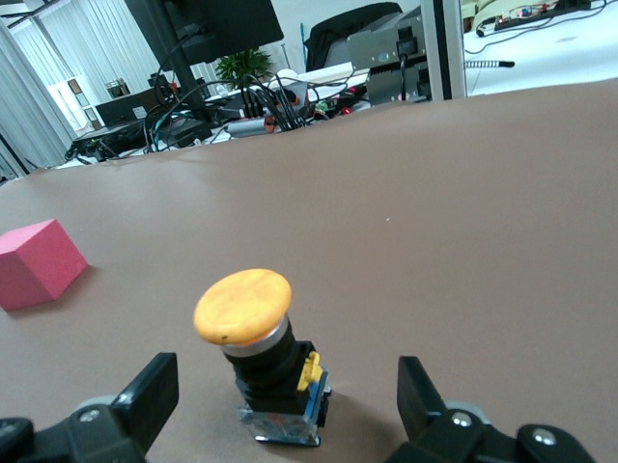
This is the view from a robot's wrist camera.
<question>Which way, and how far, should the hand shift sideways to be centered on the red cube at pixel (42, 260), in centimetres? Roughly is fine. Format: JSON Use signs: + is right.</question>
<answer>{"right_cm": -24}</answer>
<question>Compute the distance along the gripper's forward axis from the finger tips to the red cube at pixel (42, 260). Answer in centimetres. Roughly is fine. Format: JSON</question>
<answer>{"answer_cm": 19}</answer>
